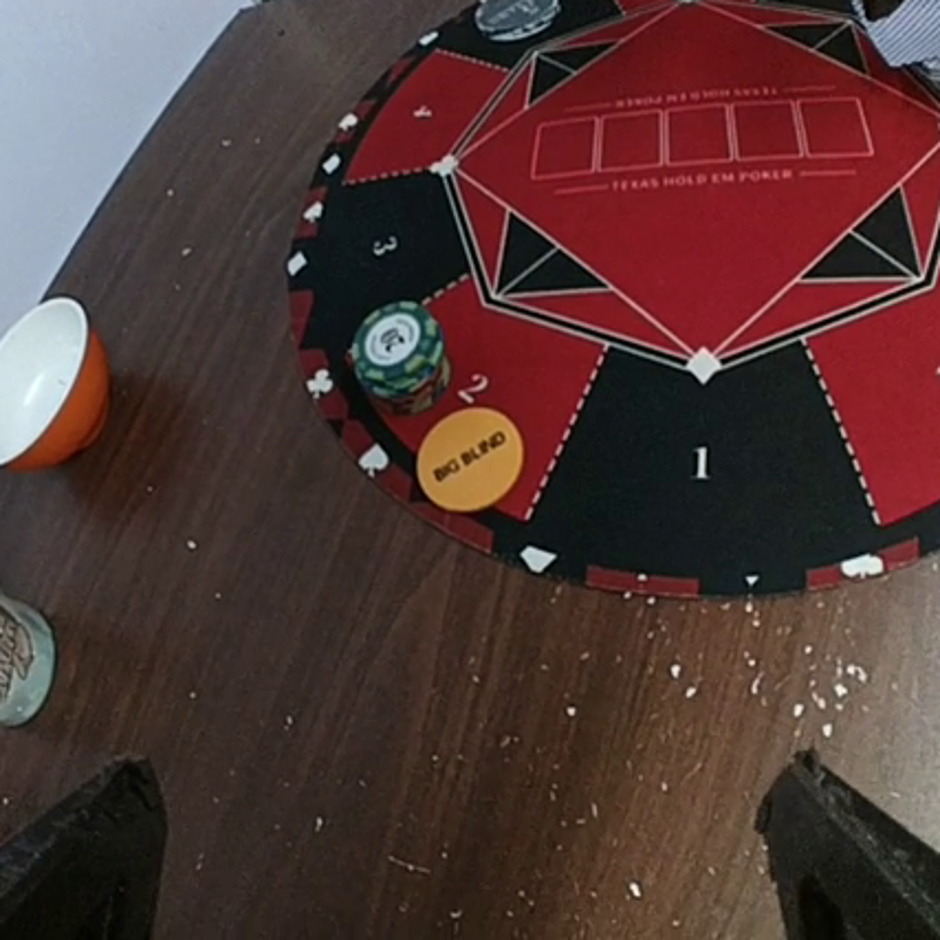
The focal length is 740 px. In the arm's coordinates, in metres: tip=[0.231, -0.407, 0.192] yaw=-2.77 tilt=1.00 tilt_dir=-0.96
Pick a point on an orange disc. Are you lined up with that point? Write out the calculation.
Orange disc: pixel (472, 450)
Going straight down, the gripper lands at: (648, 809)
Error right in the picture ≈ -0.062 m
Error up in the picture ≈ 0.154 m
Picture right, in the arm's axes = (cos(yaw), sin(yaw)) = (cos(-2.77), sin(-2.77)) = (-0.932, -0.363)
Picture up, in the arm's axes = (-sin(yaw), cos(yaw)) = (0.363, -0.932)
Move = error right × picture right + error up × picture up = -0.062 × (-0.932, -0.363) + 0.154 × (0.363, -0.932) = (0.114, -0.121) m
Goal = tip + move = (0.231, -0.407) + (0.114, -0.121) = (0.345, -0.528) m
Distance to move = √(0.114² + (-0.121)²) = 0.166 m
Lined up (within 0.02 m)? 0.166 ≥ 0.02, so no
